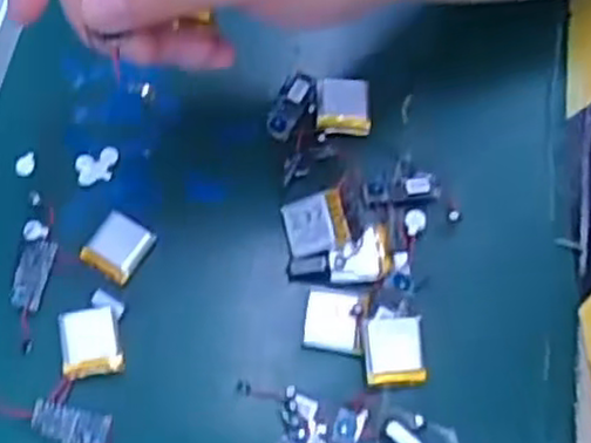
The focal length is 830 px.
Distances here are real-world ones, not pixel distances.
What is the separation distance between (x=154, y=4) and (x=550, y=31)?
0.199 m

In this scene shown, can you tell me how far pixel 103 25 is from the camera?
0.790 ft

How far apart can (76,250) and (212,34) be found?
101mm

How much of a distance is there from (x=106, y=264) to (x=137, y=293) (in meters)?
0.016

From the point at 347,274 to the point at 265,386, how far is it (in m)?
0.051

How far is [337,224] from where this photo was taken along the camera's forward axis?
31.1 cm

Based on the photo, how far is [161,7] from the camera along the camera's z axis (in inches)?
9.42

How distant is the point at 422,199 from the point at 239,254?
7.3 centimetres

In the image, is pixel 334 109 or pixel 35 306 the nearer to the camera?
pixel 35 306

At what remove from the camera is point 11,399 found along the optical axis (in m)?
0.287

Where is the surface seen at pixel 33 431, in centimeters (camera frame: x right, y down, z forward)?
(-9.2, 7.4, 28.4)

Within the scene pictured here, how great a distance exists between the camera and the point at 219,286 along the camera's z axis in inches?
12.29

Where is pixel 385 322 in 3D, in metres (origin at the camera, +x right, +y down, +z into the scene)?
(0.029, 0.035, 0.301)

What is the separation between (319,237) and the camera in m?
0.312

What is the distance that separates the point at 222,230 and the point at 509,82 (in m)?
0.146

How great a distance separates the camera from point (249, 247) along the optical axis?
12.49 inches

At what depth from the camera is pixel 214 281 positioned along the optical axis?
31.2 cm

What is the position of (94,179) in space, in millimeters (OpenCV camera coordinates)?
(-81, -17, 323)

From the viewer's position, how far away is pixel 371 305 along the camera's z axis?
12.06 inches
